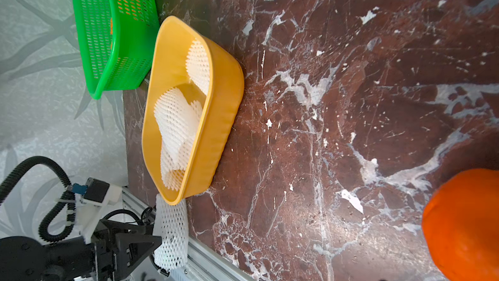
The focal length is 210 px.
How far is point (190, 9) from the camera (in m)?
0.37
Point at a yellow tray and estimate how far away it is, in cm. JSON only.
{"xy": [177, 35], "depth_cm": 30.7}
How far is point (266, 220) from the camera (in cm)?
30.0
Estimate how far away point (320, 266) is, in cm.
24.8
